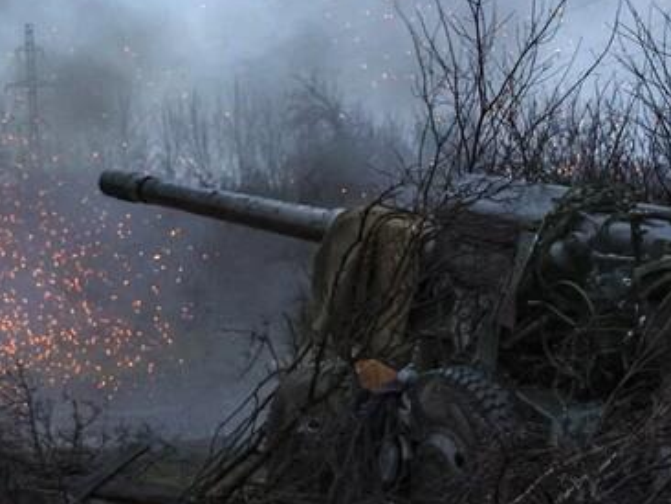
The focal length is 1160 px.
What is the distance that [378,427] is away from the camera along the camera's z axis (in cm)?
639

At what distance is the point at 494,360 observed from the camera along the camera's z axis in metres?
6.61

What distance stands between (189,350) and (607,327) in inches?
752

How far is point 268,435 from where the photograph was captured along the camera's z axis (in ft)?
23.0

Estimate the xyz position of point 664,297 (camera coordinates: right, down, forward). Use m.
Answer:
(1.61, 0.22, 5.63)

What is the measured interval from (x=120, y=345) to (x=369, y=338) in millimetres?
17796

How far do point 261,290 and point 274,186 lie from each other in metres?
3.16

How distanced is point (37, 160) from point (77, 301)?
628cm

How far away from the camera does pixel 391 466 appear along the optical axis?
6.30m

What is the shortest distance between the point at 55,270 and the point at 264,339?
724 inches

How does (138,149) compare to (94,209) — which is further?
(138,149)

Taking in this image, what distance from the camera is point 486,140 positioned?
31.8ft

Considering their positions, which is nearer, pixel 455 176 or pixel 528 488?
pixel 528 488

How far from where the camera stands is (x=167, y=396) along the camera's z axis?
22125mm

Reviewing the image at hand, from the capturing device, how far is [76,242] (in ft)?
83.7

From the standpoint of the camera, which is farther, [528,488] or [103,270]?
[103,270]

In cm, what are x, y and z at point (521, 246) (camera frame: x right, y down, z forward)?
(103, -3, 641)

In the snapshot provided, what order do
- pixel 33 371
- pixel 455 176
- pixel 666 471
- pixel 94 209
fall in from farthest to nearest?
pixel 94 209 → pixel 33 371 → pixel 455 176 → pixel 666 471

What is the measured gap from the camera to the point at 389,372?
6.72m

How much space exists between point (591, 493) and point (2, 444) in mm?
4316

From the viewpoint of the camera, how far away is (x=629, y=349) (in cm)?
579

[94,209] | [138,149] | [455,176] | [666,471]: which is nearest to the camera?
[666,471]

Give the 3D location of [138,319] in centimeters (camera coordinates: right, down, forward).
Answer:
(-420, 144, 2511)
